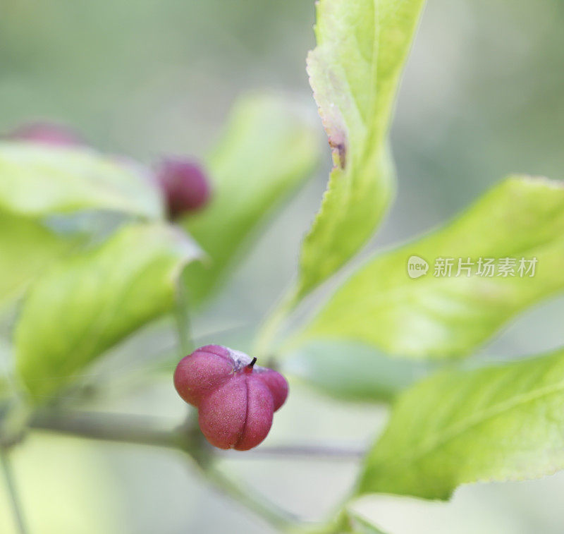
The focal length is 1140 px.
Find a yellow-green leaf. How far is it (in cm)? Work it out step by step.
Position in the image: (96, 303)
Edge pixels: (17, 369), (180, 231)
Size in the image = √((180 − 17)² + (369 − 231)²) = 214 px
Actual size ≈ 2.5 cm
Distance from the camera = focal length × actual size / size in the image = 1140 × 2.5 / 214 = 13.3 cm
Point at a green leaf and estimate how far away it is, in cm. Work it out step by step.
Position in the image: (249, 182)
Edge pixels: (191, 296), (288, 103)
Size in the image = √((288 − 191)² + (296 − 103)²) = 216 px
Actual size ≈ 3.3 cm
Distance from the camera = focal length × actual size / size in the image = 1140 × 3.3 / 216 = 17.4 cm
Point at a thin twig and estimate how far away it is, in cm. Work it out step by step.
Position in the image: (106, 427)
Edge pixels: (32, 418), (177, 435)
Size in the image = √((177 − 32)² + (435 − 418)²) = 146 px
Actual size ≈ 1.9 cm
Distance from the camera = focal length × actual size / size in the image = 1140 × 1.9 / 146 = 14.8 cm
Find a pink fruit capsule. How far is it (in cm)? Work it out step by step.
Position in the image: (230, 396)
Edge pixels: (185, 356), (268, 429)
Size in the image = √((268 − 185)² + (429 − 356)²) = 111 px
Actual size ≈ 1.1 cm
Distance from the camera = focal length × actual size / size in the image = 1140 × 1.1 / 111 = 11.3 cm
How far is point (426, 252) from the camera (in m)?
0.14
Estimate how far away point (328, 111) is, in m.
0.12
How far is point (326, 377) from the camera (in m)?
0.16
